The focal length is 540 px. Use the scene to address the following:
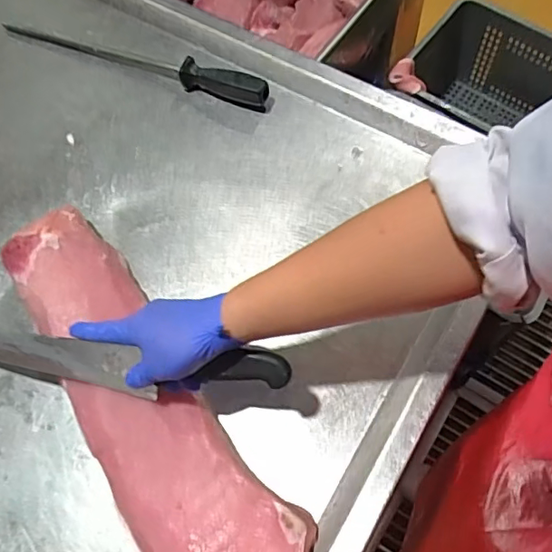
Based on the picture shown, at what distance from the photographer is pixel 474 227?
337mm

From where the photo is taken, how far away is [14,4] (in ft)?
2.758

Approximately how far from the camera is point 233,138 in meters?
0.728

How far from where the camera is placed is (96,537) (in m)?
0.540

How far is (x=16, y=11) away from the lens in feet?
2.745

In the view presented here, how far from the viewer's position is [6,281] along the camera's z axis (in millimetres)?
666

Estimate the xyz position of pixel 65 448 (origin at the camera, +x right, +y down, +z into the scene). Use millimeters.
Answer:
(-213, 178, 578)

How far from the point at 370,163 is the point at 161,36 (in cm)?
36.2

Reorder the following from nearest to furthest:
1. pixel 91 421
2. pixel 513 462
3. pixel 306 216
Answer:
pixel 513 462, pixel 91 421, pixel 306 216

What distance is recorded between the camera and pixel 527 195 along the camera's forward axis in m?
0.312

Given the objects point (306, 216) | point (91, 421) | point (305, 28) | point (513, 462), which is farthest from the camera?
point (305, 28)

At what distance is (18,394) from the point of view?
0.609m

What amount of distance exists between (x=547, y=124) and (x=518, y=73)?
4.059ft

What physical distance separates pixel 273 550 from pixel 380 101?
0.537 m

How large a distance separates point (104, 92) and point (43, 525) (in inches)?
21.12

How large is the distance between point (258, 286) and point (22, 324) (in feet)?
1.119

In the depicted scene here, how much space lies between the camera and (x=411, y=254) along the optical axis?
0.382m

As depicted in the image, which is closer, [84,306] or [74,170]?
[84,306]

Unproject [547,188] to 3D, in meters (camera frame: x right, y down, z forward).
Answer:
(0.157, -0.051, 0.298)

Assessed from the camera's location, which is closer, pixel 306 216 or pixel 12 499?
pixel 12 499

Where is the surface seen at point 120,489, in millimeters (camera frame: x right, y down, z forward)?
(-143, 200, 520)

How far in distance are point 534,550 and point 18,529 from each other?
47.8 centimetres

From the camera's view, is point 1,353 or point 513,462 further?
point 1,353
